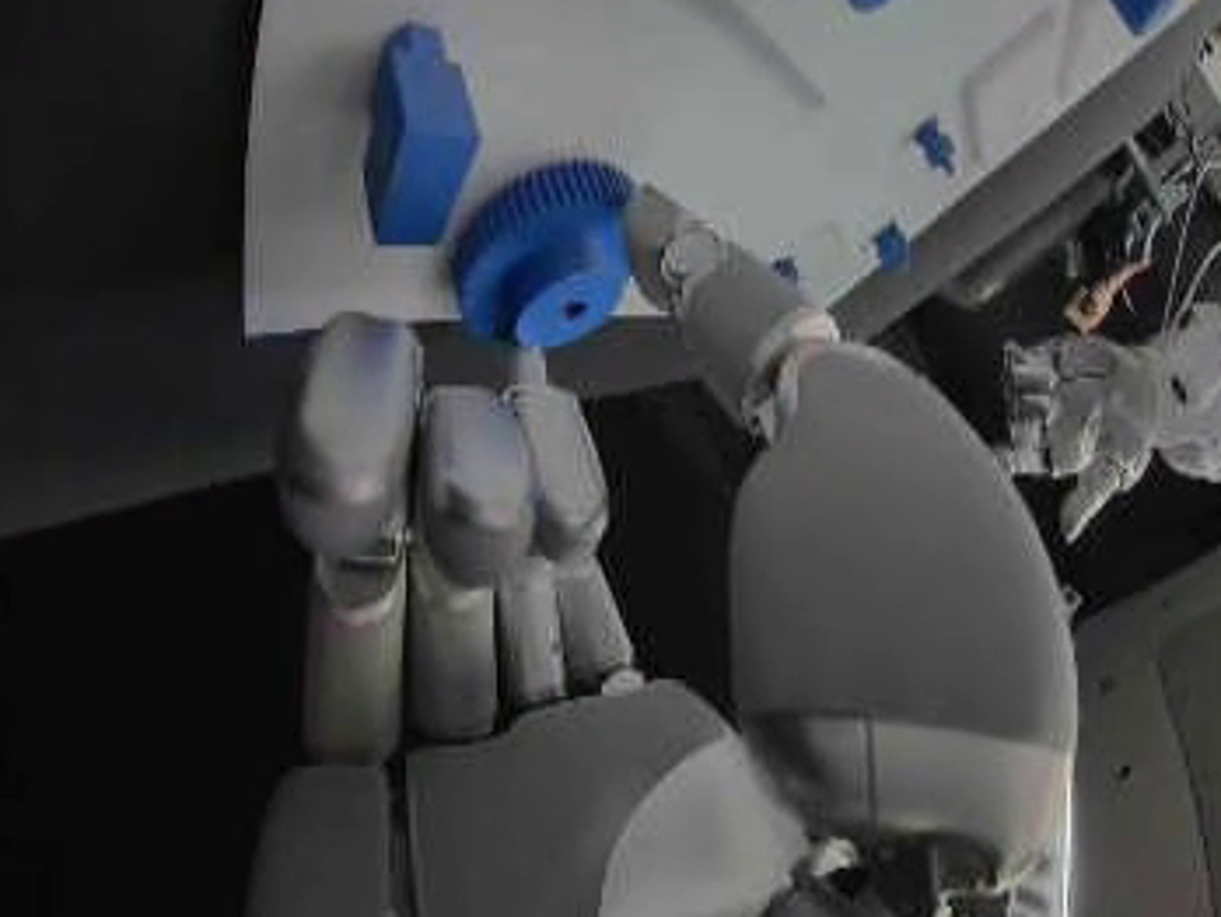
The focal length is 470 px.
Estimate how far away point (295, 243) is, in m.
0.095
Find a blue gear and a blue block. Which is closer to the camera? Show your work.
Blue gear: pixel (544, 253), depth: about 12.3 cm
Blue block: pixel (418, 134), depth: about 6.1 cm
Comparison: 6.1 < 12.3
Answer: blue block
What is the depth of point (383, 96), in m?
0.067
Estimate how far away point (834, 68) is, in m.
0.116
